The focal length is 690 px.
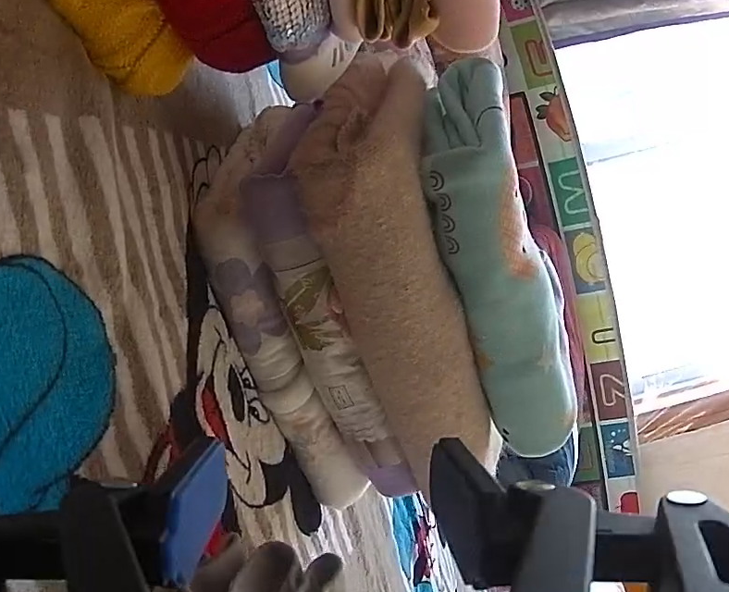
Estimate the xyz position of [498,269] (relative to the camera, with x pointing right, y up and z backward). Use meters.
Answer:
(0.064, 0.013, -0.329)

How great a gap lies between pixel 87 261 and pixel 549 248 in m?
1.408

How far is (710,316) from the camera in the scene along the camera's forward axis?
1693mm

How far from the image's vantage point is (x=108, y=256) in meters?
0.259

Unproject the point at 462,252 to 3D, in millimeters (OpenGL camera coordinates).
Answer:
(47, 21, -328)

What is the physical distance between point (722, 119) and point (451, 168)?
1618 mm

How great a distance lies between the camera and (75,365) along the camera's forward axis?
22.2 cm

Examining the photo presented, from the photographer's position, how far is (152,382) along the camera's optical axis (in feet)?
0.884

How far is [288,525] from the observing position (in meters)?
0.372

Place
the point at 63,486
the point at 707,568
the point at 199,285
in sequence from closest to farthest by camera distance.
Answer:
1. the point at 707,568
2. the point at 63,486
3. the point at 199,285

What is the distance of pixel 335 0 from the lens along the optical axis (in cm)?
25.8

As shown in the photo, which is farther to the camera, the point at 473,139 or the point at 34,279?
the point at 473,139

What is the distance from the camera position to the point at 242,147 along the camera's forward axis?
41.7 cm

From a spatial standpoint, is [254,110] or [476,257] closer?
[476,257]

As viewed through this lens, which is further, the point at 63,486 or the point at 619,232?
the point at 619,232

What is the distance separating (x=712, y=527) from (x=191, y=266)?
29.7 cm

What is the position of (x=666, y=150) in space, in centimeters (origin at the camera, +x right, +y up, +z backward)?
(78.5, 37.5, -164.3)

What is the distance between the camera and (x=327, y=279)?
0.343 metres

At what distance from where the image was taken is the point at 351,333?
35.1 centimetres

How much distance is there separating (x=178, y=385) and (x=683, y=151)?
167.3 cm

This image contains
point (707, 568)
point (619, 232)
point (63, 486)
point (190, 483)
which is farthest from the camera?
point (619, 232)

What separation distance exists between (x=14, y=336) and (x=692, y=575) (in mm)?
193

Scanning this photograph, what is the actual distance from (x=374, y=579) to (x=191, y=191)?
0.329 metres
